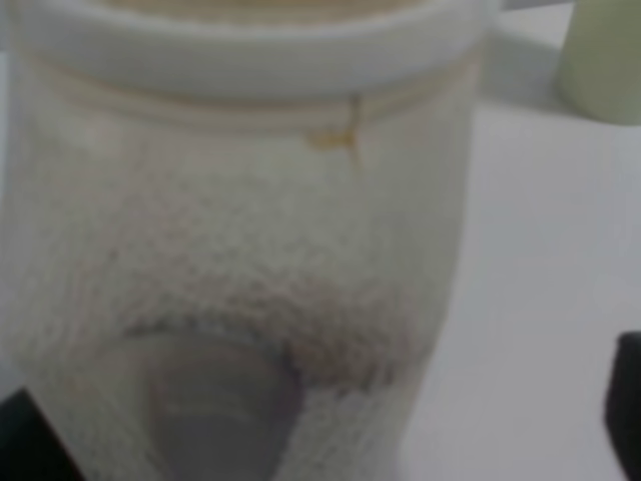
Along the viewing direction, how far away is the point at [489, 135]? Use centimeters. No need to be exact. Approximately 21 centimeters
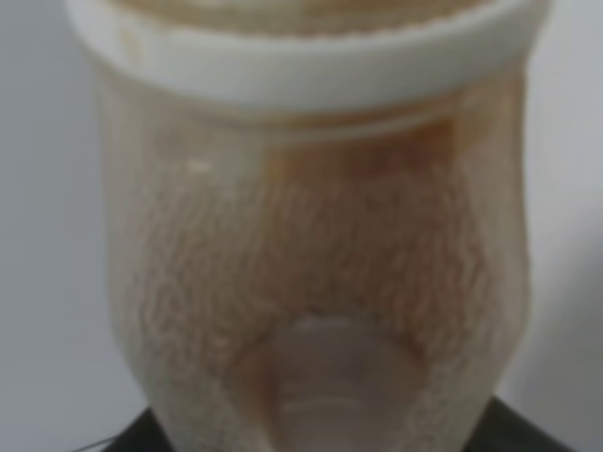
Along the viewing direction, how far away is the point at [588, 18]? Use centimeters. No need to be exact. Approximately 15 centimeters
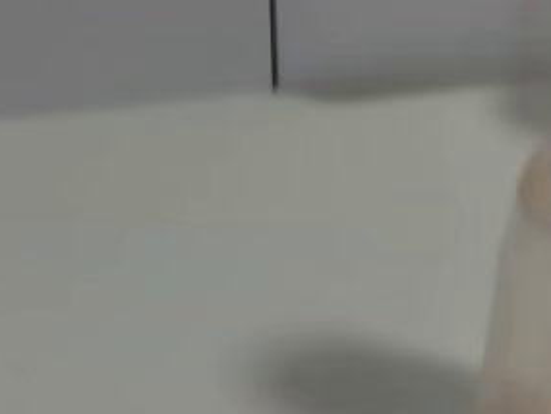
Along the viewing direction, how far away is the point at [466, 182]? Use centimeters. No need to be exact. Approximately 65 centimeters
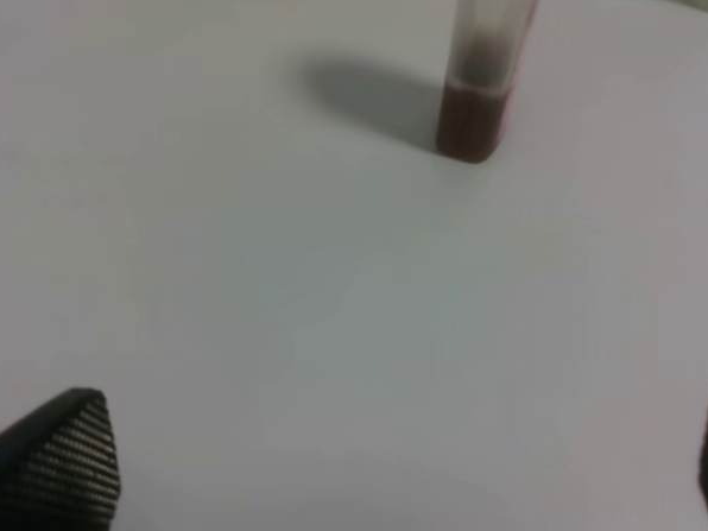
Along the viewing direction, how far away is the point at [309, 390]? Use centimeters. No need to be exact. Approximately 33 centimeters
